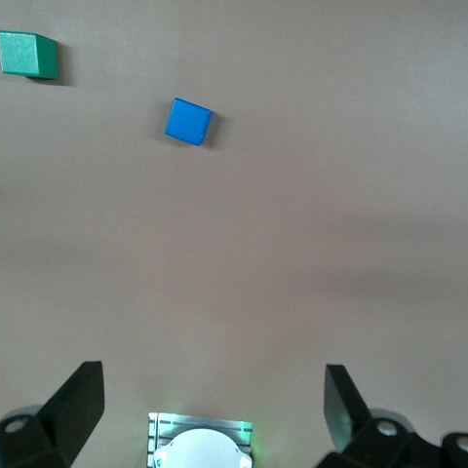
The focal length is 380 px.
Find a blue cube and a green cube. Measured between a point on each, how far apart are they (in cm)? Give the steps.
Blue cube: at (187, 122), depth ≈ 49.7 cm
Green cube: at (27, 53), depth ≈ 47.1 cm
Offset in the image plane ≈ 21.5 cm
Depth offset = 49.7 - 47.1 = 2.6 cm
Straight-line distance = sqrt(offset in the image plane^2 + depth offset^2) = sqrt(21.5^2 + 2.6^2) = 21.7 cm
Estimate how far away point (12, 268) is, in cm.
61.7
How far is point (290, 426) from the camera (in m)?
0.712
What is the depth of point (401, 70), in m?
0.524
